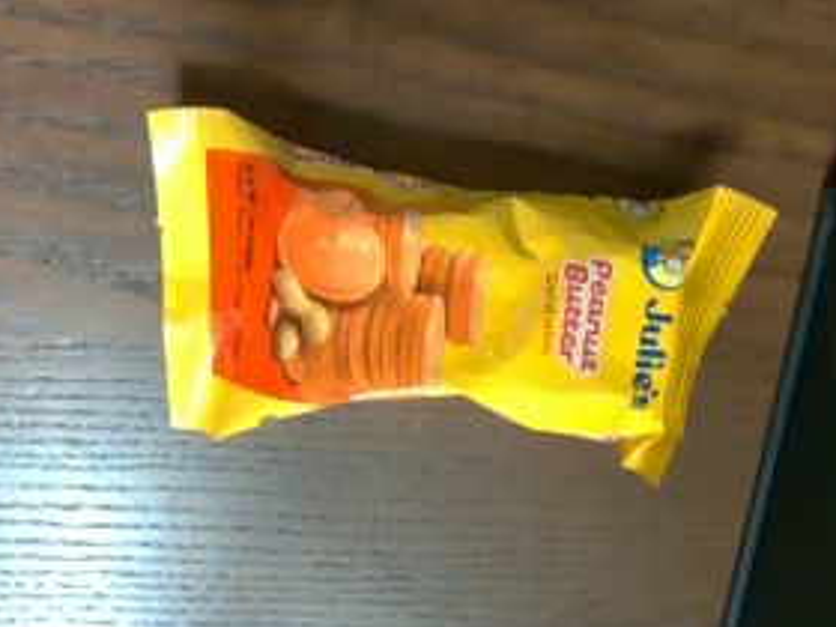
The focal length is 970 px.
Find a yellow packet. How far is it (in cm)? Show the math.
Pixel: (368, 285)
Opposite edges: (166, 265), (703, 349)
Span in pixels = sqrt((703 - 166)^2 + (349 - 265)^2) = 544 px
Physical span: about 11.2 cm
Depth = focal length * physical span / span in pixels = 970 * 11.2 / 544 = 20.0 cm
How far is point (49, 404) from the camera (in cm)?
20.8
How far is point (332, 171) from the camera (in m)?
0.19
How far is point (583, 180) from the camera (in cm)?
21.9
